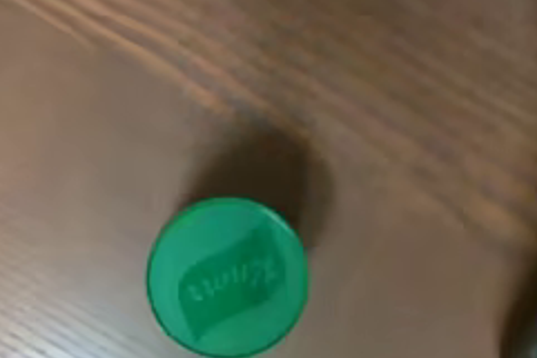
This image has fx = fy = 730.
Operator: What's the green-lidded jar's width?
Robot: 6.4 cm
